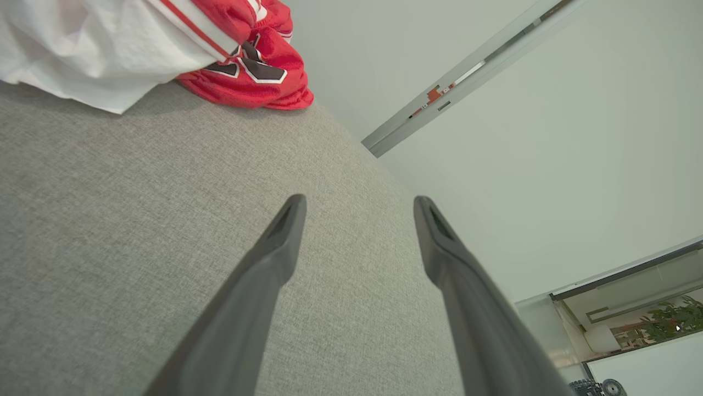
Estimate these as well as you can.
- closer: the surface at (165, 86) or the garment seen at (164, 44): The garment seen at (164, 44).
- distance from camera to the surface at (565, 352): 271.5 cm.
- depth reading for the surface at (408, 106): 70.9 cm.
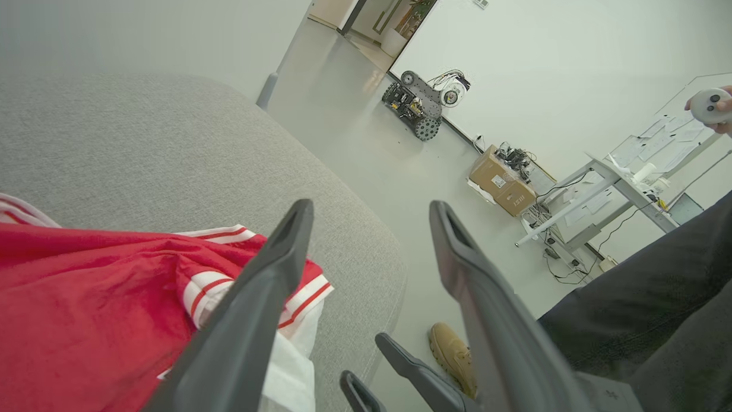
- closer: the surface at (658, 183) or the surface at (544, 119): The surface at (658, 183).
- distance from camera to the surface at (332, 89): 216.8 cm.
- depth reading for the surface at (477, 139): 356.0 cm.
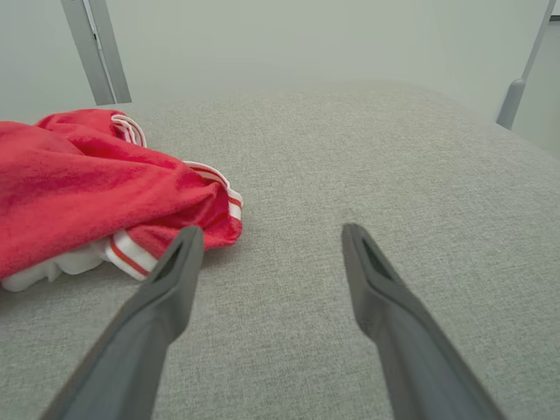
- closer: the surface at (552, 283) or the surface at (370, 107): The surface at (552, 283).
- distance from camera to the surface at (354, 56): 78.6 cm.
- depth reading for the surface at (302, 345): 18.8 cm.
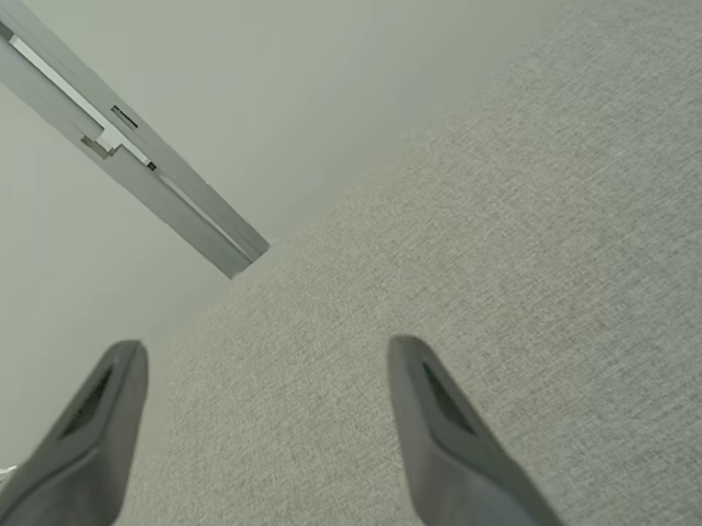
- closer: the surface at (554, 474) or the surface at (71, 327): The surface at (554, 474).
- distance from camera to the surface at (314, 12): 67.9 cm.
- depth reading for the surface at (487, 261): 29.2 cm.
